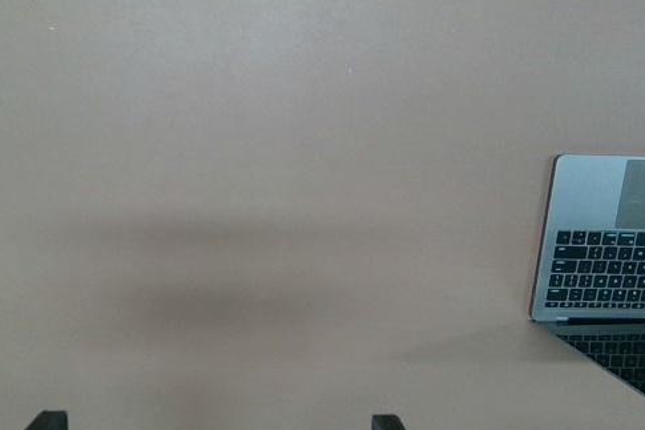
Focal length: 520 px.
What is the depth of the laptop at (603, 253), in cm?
60.7
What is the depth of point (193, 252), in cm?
62.0
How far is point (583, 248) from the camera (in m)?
0.630
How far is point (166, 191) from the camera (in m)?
0.602
